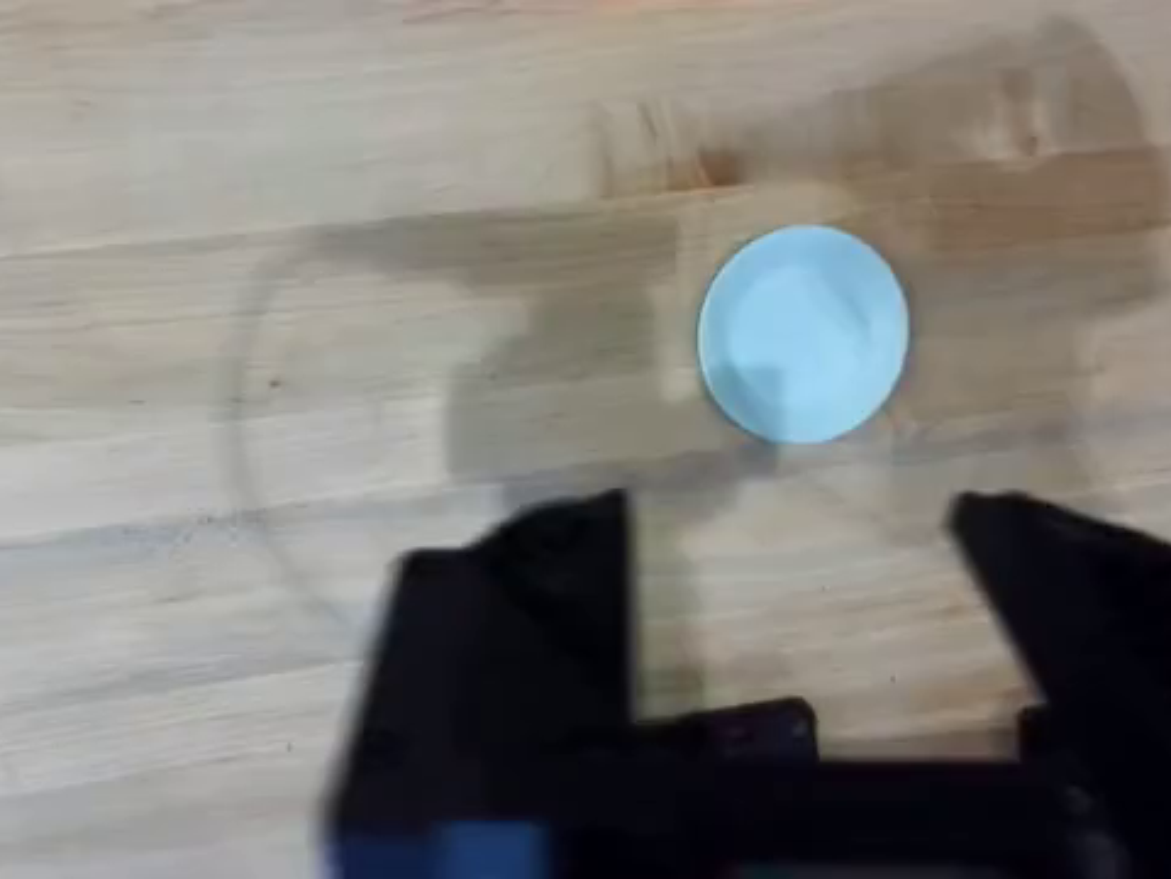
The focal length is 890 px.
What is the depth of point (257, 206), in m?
0.440
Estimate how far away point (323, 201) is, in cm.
44.3
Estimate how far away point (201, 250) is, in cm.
44.0
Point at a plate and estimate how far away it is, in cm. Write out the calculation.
Pixel: (803, 335)
Endpoints: (802, 225), (802, 443)
Span in the image = 443 - 225 = 218 px
True span ≈ 11.5 cm
Depth = focal length * true span / span in the image = 890 * 11.5 / 218 = 46.9 cm
